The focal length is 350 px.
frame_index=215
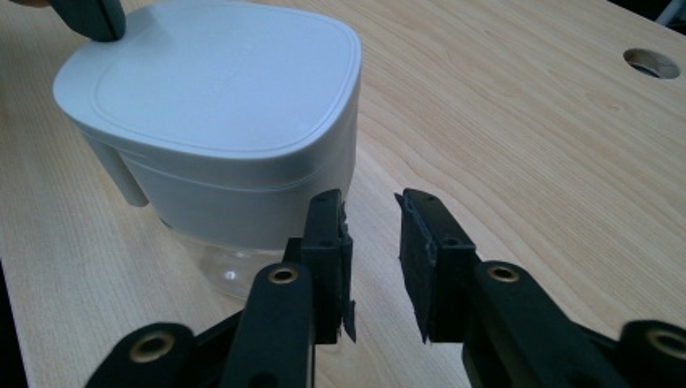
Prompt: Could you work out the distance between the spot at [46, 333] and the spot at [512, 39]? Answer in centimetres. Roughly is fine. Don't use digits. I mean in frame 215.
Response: Forty-two centimetres

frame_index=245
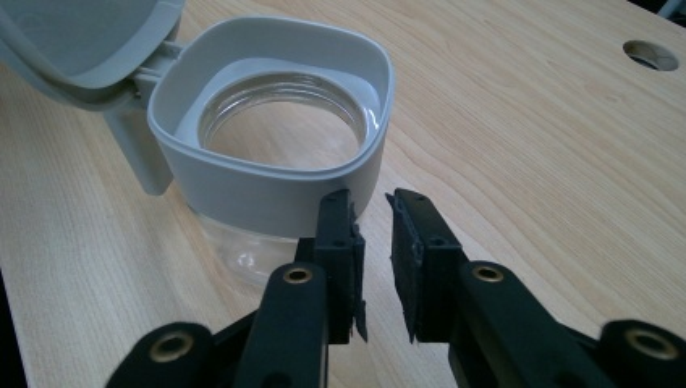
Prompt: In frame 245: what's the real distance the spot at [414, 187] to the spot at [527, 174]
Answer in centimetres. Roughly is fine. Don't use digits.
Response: Eight centimetres

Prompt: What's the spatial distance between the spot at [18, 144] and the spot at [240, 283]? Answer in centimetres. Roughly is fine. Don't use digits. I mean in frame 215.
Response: Nineteen centimetres

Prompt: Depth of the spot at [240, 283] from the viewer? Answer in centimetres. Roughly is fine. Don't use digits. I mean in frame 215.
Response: Nineteen centimetres

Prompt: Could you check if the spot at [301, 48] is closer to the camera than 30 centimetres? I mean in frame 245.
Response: Yes

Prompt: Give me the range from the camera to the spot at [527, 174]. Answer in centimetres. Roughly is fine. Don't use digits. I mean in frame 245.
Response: Twenty-four centimetres

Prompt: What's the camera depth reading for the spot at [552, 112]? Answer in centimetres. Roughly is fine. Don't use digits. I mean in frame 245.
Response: Twenty-eight centimetres

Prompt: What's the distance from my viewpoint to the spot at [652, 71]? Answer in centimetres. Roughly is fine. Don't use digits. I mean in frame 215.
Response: Thirty-three centimetres

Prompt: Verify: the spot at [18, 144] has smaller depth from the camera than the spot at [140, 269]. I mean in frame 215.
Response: No

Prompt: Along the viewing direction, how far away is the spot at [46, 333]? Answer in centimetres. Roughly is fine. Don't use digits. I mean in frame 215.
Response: Seventeen centimetres

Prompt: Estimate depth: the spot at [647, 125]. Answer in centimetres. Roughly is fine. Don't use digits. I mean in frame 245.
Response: Twenty-eight centimetres

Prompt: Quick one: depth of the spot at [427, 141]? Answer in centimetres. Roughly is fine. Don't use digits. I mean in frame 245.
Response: Twenty-five centimetres

